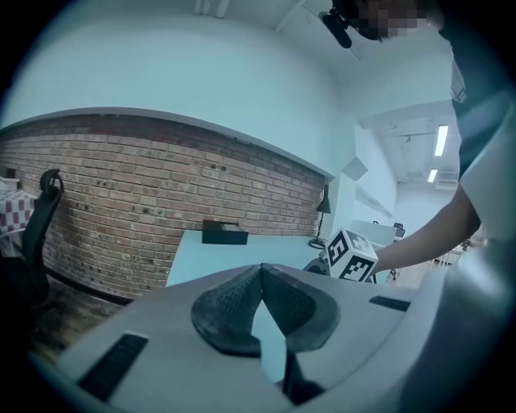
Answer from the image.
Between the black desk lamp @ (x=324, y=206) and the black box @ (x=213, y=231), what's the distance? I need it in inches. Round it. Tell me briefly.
I get 32 inches.
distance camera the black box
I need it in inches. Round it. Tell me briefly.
About 24 inches.
